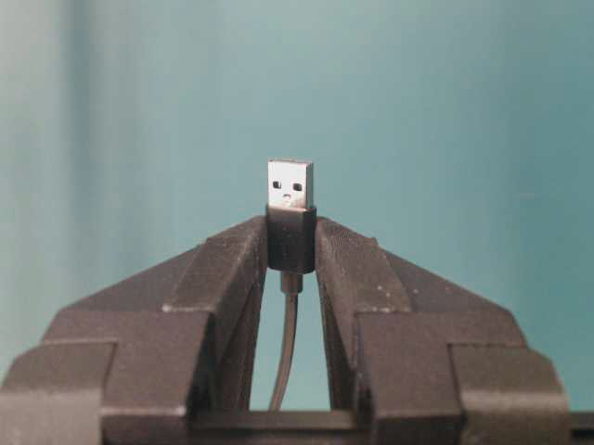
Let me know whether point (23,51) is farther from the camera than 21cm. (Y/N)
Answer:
Y.
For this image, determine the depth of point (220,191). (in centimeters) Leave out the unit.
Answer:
30.9
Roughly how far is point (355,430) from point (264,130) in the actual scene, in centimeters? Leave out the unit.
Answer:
25.6
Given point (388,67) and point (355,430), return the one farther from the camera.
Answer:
point (388,67)
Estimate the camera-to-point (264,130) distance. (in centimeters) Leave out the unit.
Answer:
31.1
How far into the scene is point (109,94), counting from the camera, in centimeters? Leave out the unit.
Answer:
30.3
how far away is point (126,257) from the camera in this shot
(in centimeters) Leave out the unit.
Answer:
30.5
